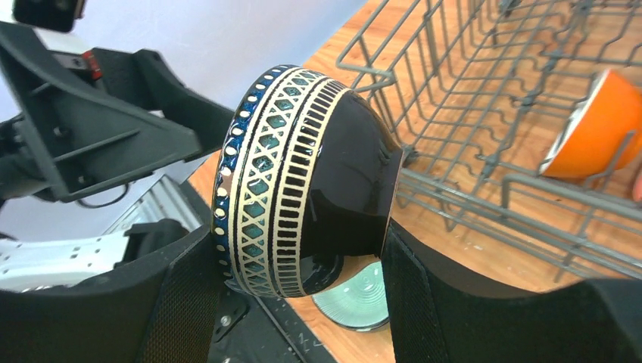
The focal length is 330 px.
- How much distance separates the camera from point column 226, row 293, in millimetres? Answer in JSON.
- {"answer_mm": 484}
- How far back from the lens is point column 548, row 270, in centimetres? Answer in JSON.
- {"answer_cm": 34.6}
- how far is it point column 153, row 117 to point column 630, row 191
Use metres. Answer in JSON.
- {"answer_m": 0.467}
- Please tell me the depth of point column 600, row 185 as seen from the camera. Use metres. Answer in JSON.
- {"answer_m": 0.363}
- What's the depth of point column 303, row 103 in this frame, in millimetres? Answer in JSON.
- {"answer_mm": 114}
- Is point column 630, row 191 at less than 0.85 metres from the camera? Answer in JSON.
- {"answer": true}
